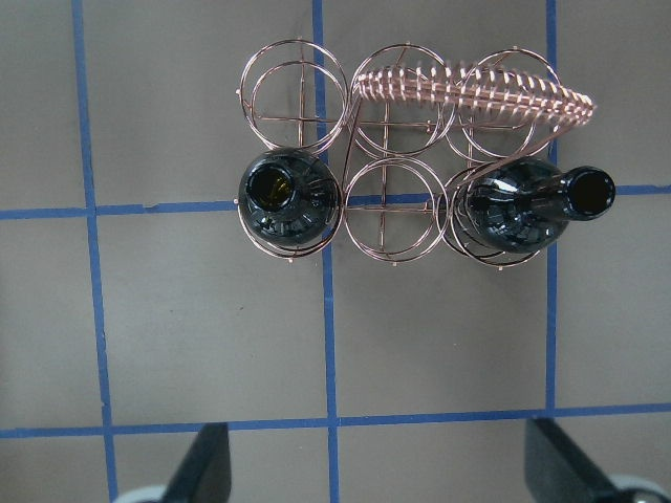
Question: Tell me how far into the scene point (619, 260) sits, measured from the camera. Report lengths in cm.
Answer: It's 51.3cm away.

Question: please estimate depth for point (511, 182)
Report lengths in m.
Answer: Looks like 0.331m.

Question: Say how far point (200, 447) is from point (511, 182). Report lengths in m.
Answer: Around 0.273m.

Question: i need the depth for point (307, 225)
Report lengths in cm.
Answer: 33.3cm, roughly.

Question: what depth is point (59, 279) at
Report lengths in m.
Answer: Roughly 0.511m.

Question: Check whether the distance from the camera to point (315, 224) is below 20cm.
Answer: Nope.

